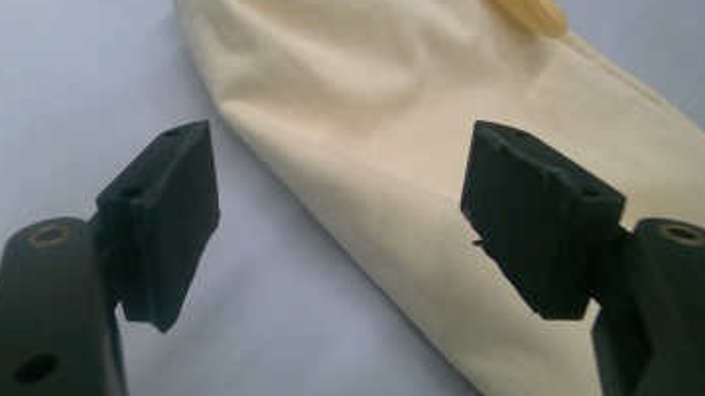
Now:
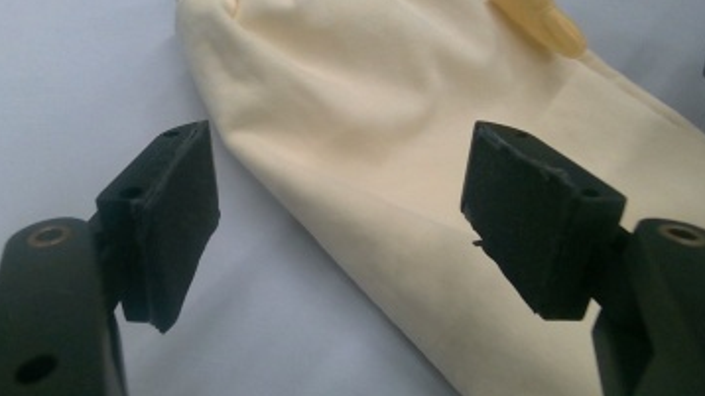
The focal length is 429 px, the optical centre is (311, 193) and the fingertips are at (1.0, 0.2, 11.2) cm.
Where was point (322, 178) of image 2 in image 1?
[313, 146]
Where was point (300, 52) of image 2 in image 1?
[292, 25]
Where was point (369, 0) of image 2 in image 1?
out of view
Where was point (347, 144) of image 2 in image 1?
[337, 116]
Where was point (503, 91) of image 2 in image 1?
[488, 70]
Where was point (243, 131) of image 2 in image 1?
[236, 99]
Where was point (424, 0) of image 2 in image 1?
out of view
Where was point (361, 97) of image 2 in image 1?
[350, 71]
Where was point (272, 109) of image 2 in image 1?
[265, 79]
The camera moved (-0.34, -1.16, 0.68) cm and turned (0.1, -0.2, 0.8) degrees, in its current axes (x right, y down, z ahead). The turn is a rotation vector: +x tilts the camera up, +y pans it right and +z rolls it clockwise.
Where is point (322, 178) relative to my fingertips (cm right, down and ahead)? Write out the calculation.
Same point in image 1: (313, 146)
Lens distortion: small
Corrected for the turn = (313, 146) rotated by (-0.1, 0.2, -0.8) degrees = (314, 147)
Shift in y = 147 - 178 = -31 px
Pixels from centre = 147 - 193 = -46 px
Depth = (focal length * move down - pixels from centre * move ahead) / shift = (429 * (-1.16) - (-46) * 0.68) / (-31) = (-497.64 - (-31.28)) / (-31) = -466.36 / (-31) = 15.0 cm
Right of the camera = (x - centre x) * depth / focal length = (322 - 311) * 15.0 / 429 = 0.4 cm
Down from the camera = (y - centre y) * depth / focal length = (178 - 193) * 15.0 / 429 = -0.5 cm
Offset = (right, down, depth) - fingertips = (0.4, -0.5, 15.0) - (1.0, 0.2, 11.2) = (-0.6, -0.7, 3.8) cm
Between the fingers? no
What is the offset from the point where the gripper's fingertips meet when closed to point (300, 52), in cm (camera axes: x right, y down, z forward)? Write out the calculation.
Same point in image 1: (292, 25)
Lens distortion: small
Corrected for the turn = (292, 25) rotated by (-0.1, 0.2, -0.8) degrees = (291, 26)
Shift in y = 26 - 52 = -26 px
Pixels from centre = 26 - 193 = -167 px
Depth = (focal length * move down - pixels from centre * move ahead) / shift = (429 * (-1.16) - (-167) * 0.68) / (-26) = (-497.64 - (-113.56)) / (-26) = -384.08 / (-26) = 14.8 cm
Right of the camera = (x - centre x) * depth / focal length = (300 - 311) * 14.8 / 429 = -0.4 cm
Down from the camera = (y - centre y) * depth / focal length = (52 - 193) * 14.8 / 429 = -4.9 cm
Offset = (right, down, depth) - fingertips = (-0.4, -4.9, 14.8) - (1.0, 0.2, 11.2) = (-1.4, -5.1, 3.6) cm
Between the fingers? no
